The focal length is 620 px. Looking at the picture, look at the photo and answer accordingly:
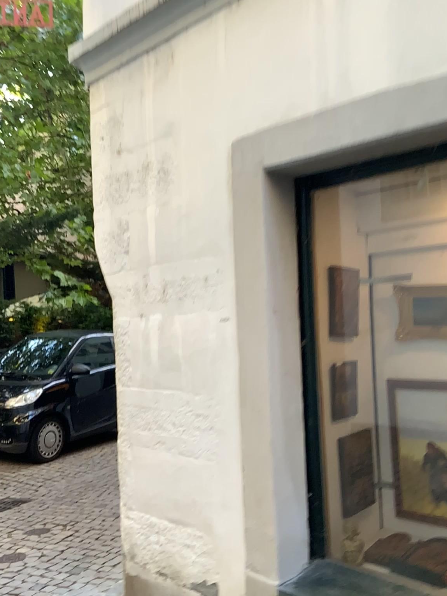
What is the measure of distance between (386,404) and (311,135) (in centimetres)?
127

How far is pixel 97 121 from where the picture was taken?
10.9 ft

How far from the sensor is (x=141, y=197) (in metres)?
3.06

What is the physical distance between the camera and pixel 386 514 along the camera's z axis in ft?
9.66

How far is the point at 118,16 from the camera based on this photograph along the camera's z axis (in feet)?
9.93

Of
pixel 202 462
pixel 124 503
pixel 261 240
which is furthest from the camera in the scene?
pixel 124 503

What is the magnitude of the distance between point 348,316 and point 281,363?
2.20 ft

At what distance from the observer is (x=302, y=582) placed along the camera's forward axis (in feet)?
7.82

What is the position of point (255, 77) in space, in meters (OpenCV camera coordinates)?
(0.13, -0.88, 2.50)

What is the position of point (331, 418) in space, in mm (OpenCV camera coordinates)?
(466, 523, 2692)

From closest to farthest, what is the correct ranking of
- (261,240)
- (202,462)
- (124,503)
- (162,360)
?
(261,240) < (202,462) < (162,360) < (124,503)

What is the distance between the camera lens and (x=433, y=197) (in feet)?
9.12

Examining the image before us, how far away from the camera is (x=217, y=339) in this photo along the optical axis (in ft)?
8.69

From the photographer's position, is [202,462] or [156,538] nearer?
[202,462]

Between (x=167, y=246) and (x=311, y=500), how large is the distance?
50.8 inches

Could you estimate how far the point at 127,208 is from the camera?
3.14m

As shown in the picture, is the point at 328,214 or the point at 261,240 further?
the point at 328,214

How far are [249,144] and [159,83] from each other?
742 millimetres

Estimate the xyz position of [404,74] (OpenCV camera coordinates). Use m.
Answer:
(0.58, -0.71, 2.02)

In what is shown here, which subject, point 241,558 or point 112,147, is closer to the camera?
point 241,558

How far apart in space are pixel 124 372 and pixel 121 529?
84 centimetres

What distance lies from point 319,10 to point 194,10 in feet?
2.33

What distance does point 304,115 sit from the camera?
7.61ft
